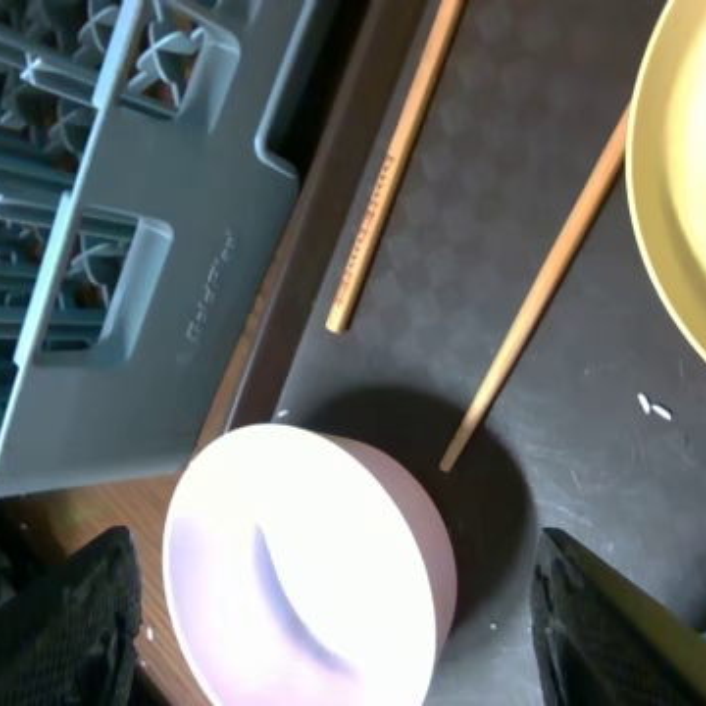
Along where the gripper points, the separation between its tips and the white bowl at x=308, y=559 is 5.4 inches.
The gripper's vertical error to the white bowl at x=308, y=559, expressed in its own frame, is 4.8 inches down.
